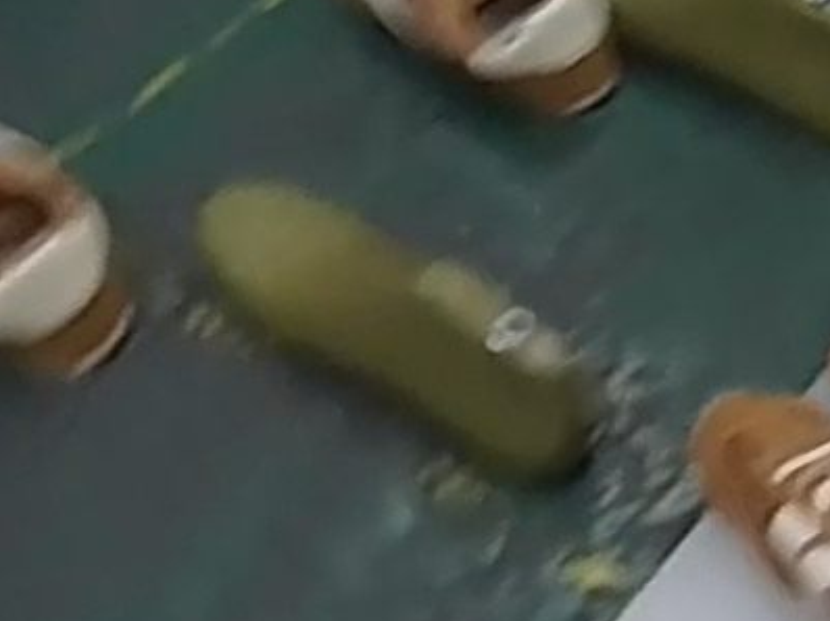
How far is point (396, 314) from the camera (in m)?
0.707
